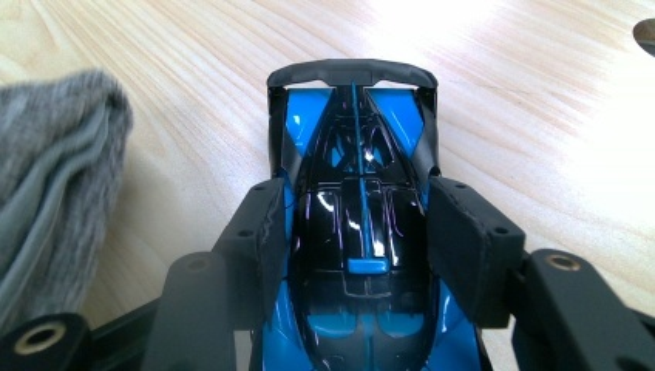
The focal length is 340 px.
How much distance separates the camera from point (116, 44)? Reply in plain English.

About 19.9 centimetres from the camera.

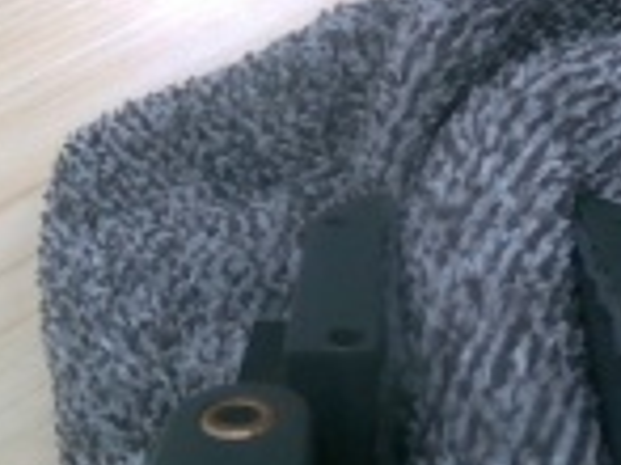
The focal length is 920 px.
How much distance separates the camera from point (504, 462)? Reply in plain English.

About 7.4 centimetres from the camera.

